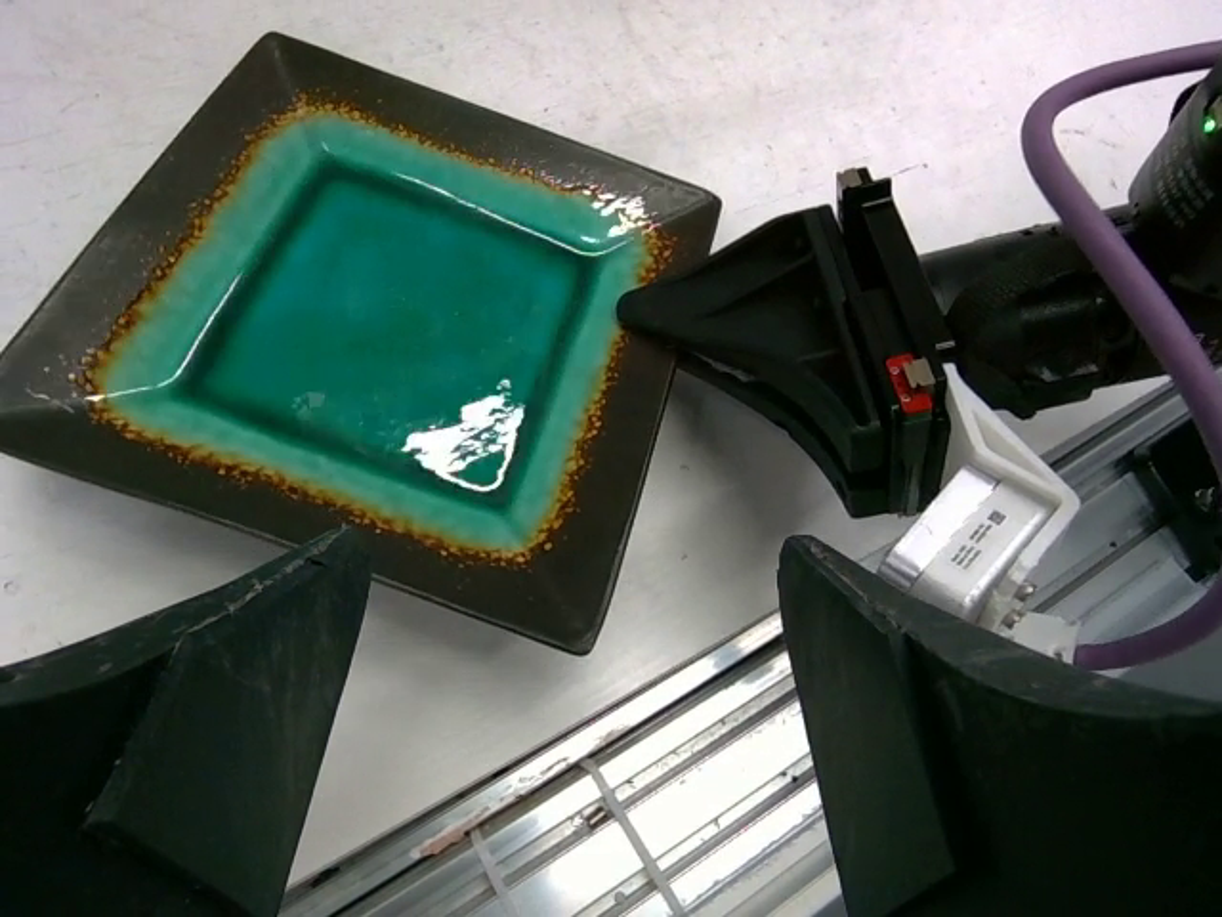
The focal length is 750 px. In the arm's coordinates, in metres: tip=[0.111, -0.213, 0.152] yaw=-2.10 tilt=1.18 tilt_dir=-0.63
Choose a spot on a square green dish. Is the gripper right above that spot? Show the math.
Square green dish: pixel (340, 314)
Going straight down, the gripper lands at: (504, 605)
Gap right in the image ≈ -0.065 m
Gap up in the image ≈ 0.110 m
Image right, in the arm's axes = (cos(yaw), sin(yaw)) = (cos(-2.10), sin(-2.10)) = (-0.505, -0.863)
Image up, in the arm's axes = (-sin(yaw), cos(yaw)) = (0.863, -0.505)
Move = gap right · image right + gap up · image up = -0.065 · (-0.505, -0.863) + 0.110 · (0.863, -0.505) = (0.128, 0.001) m
New position = tip + move = (0.111, -0.213) + (0.128, 0.001) = (0.239, -0.212) m
Distance to move = √(0.128² + 0.001²) = 0.128 m
Lined up (within 0.02 m)? 0.128 ≥ 0.02, so no
